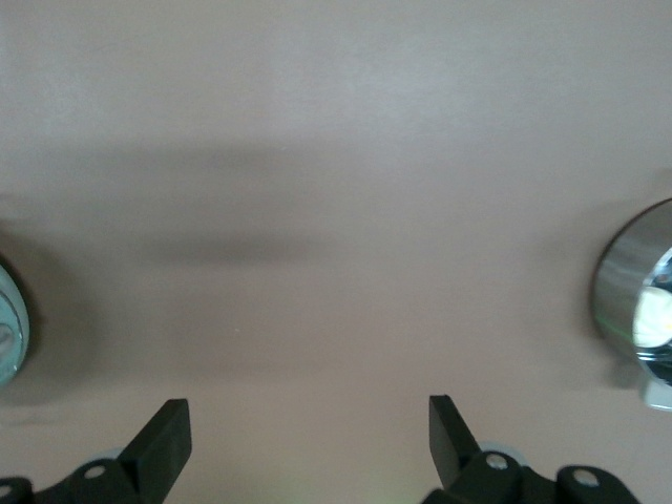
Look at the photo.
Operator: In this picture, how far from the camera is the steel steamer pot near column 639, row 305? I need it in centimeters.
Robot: I'd say 45.9 cm.
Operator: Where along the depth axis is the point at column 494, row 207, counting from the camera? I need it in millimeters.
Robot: It's 494 mm away.
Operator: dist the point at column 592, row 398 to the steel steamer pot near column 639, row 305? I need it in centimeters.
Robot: Looks like 20.3 cm.
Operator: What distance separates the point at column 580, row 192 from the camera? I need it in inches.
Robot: 19.3 in.
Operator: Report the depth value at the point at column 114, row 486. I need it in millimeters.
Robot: It's 96 mm away.
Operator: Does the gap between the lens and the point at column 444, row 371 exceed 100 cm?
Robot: no
